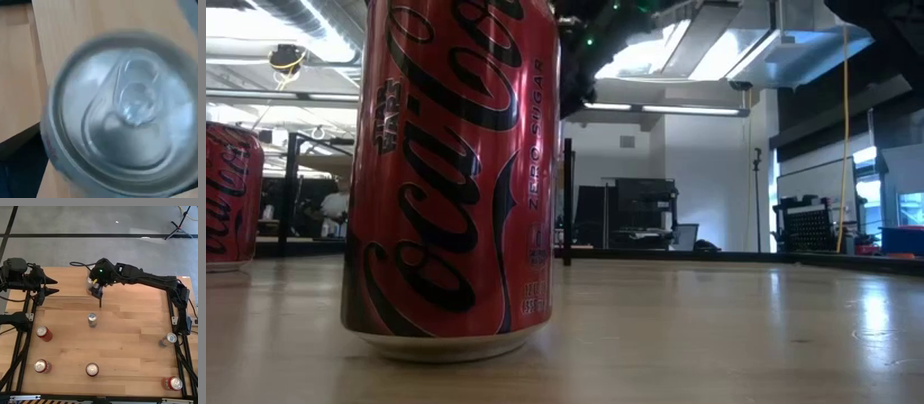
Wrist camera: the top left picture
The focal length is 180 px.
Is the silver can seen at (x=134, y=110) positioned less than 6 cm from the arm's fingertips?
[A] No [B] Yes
[B]
